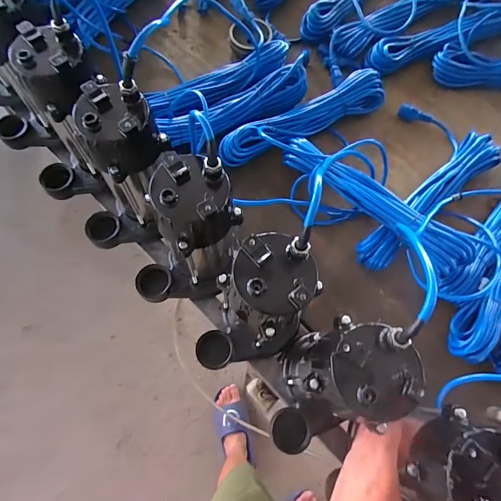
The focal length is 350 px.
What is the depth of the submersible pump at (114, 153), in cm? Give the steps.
Opposite edges: (102, 78), (121, 244)
Actual size: about 23.0 cm
Size in pixels = sqrt((121 - 102)^2 + (244 - 78)^2) = 167 px
Distance from the camera = focal length * actual size / size in pixels = 350 * 23.0 / 167 = 48.2 cm
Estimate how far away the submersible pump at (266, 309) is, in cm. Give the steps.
Opposite edges: (298, 236), (219, 369)
Actual size: about 18.6 cm
Size in pixels = sqrt((298 - 219)^2 + (369 - 236)^2) = 155 px
Distance from the camera = focal length * actual size / size in pixels = 350 * 18.6 / 155 = 42.0 cm
